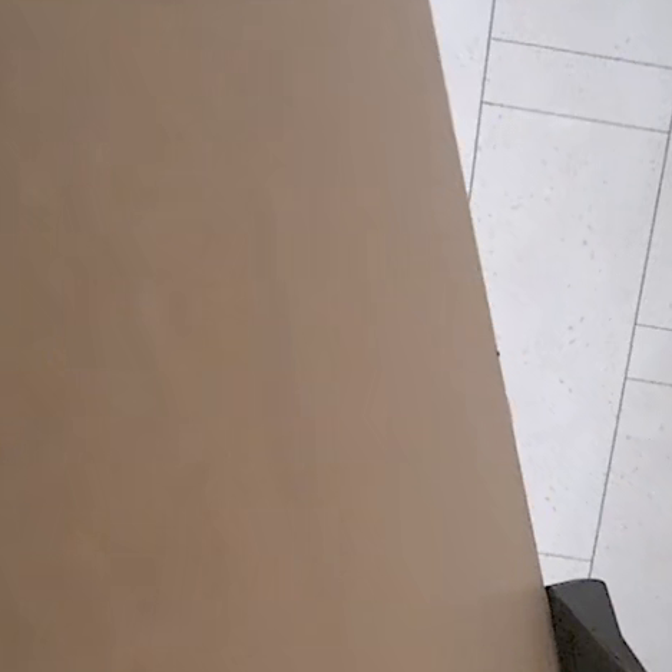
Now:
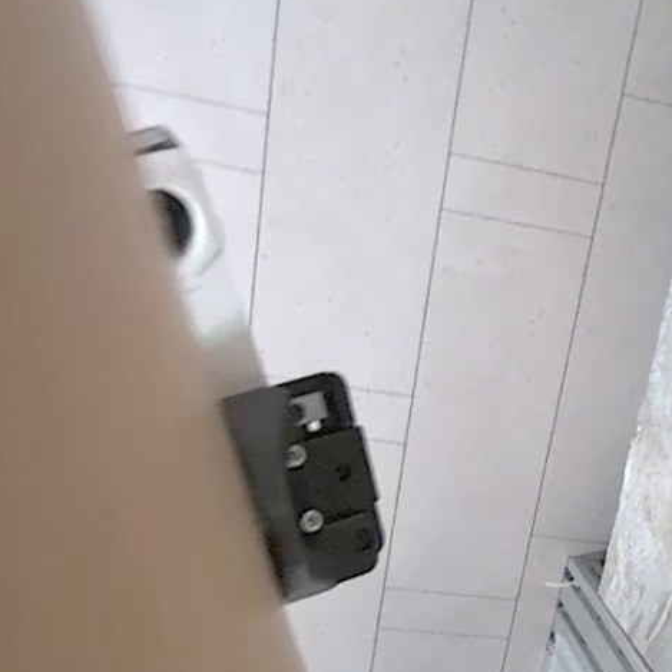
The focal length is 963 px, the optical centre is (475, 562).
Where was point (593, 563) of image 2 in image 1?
out of view
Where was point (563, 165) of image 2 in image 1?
out of view
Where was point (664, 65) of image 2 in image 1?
out of view
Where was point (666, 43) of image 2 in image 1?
out of view
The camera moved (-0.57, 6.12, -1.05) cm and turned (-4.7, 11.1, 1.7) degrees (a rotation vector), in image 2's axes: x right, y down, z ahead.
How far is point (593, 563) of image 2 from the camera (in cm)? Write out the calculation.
Same point in image 1: out of view, so can't triangulate
Depth ≈ 84.6 cm
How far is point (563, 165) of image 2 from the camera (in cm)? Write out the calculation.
Same point in image 1: out of view, so can't triangulate
Depth ≈ 73.9 cm
